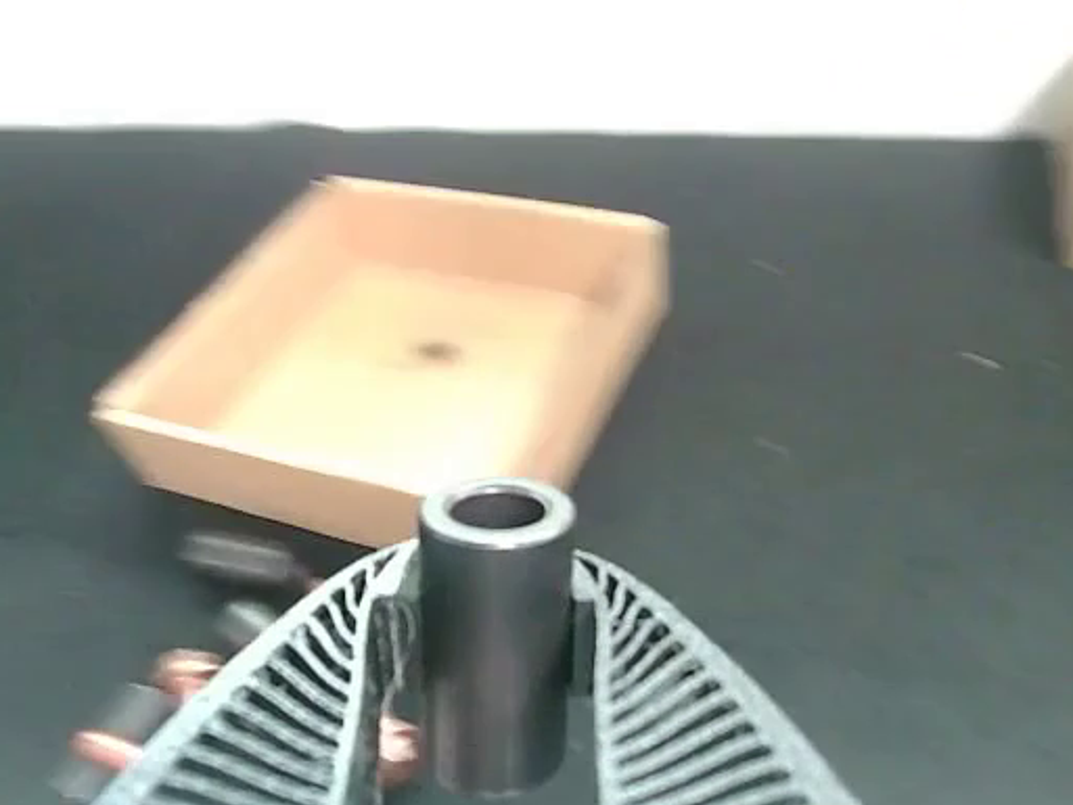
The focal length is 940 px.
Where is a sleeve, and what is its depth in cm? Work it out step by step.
Position in the image: (496, 665)
Opposite edges: (497, 479), (497, 793)
Size in pixels = 793 - 479 = 314 px
Actual size ~ 4.2 cm
Distance from the camera = focal length * actual size / size in pixels = 940 * 4.2 / 314 = 12.6 cm
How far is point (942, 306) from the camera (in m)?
0.384
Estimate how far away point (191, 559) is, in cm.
32.7
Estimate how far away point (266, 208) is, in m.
0.493
